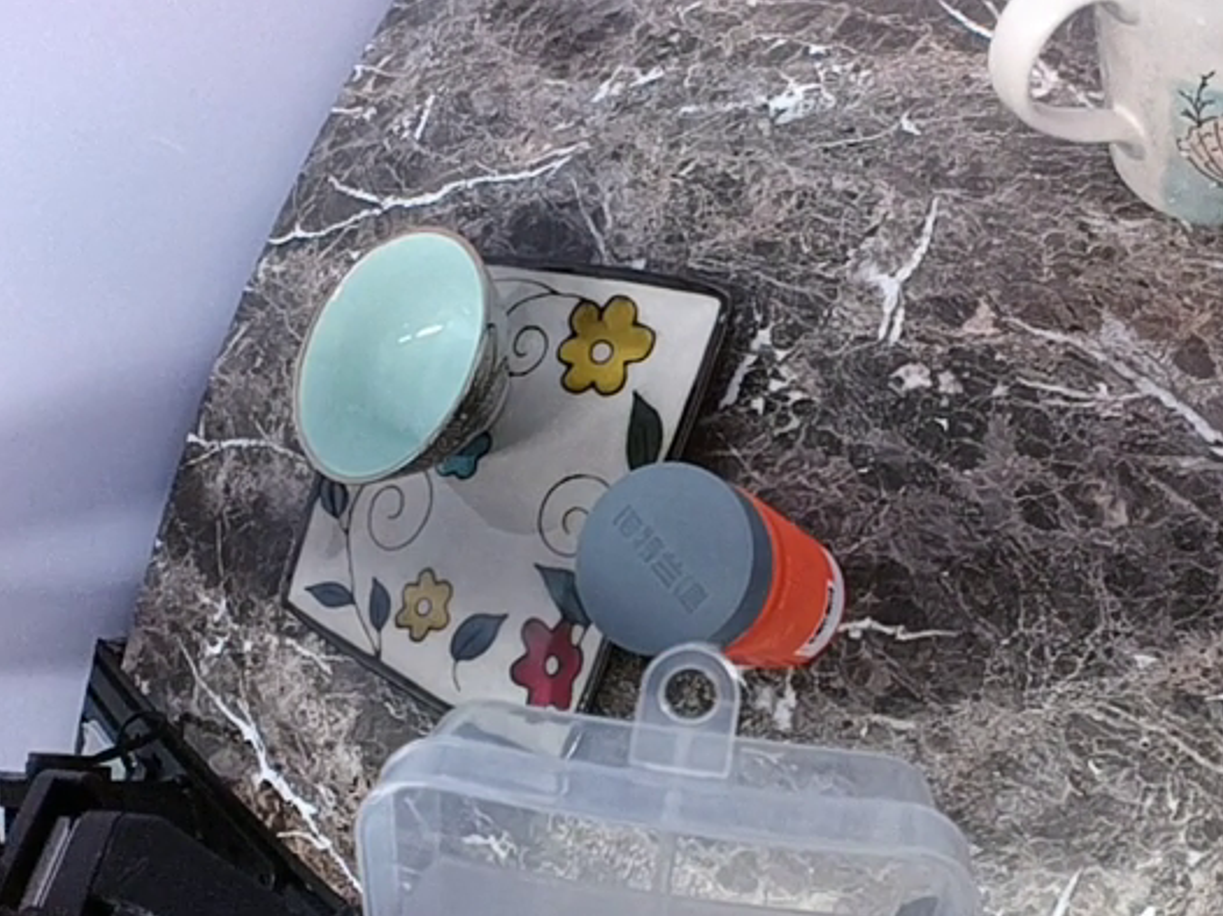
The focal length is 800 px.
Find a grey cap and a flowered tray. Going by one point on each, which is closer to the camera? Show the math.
Grey cap: at (673, 545), depth: about 20.4 cm
Flowered tray: at (435, 573), depth: about 37.2 cm
Depths: 20.4 < 37.2
Closer to the camera: grey cap
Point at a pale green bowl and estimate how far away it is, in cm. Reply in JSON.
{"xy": [398, 382], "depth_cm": 36.3}
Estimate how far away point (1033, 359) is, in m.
0.268
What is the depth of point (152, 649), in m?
0.512
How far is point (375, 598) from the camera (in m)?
0.385
